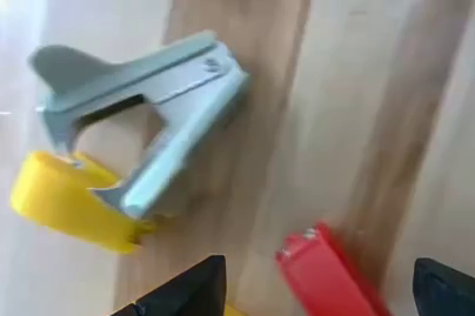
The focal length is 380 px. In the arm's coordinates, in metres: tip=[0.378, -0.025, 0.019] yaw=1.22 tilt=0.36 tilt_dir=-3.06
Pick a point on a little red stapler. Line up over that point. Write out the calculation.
Little red stapler: at (335, 297)
Spot straight below the gripper: (319, 281)
Error right in the image ≈ 0.005 m
Error up in the image ≈ -0.002 m
Image right, in the arm's axes = (cos(yaw), sin(yaw)) = (cos(1.22), sin(1.22)) = (0.344, 0.939)
Image up, in the arm's axes = (-sin(yaw), cos(yaw)) = (-0.939, 0.344)
Move = error right * image right + error up * image up = 0.005 * (0.344, 0.939) + (-0.002) * (-0.939, 0.344) = (0.004, 0.004) m
New position = tip + move = (0.378, -0.025) + (0.004, 0.004) = (0.382, -0.021) m
Distance to move = sqrt(0.004^2 + 0.004^2) = 0.006 m
Lined up before moving (within 0.02 m)? 0.006 < 0.02, so yes
